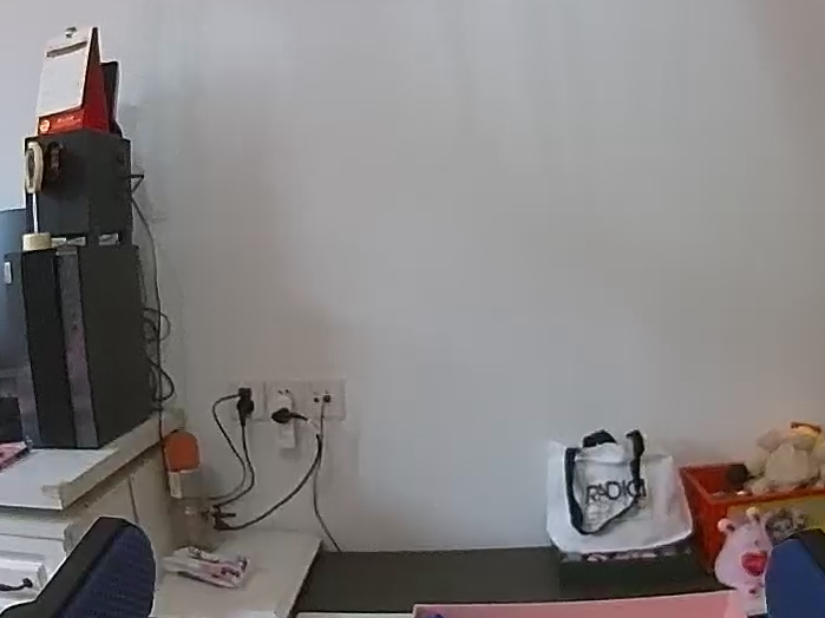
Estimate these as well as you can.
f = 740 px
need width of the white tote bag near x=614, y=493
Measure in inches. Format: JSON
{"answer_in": 11.2}
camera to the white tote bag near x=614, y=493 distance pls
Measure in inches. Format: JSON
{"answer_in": 56.7}
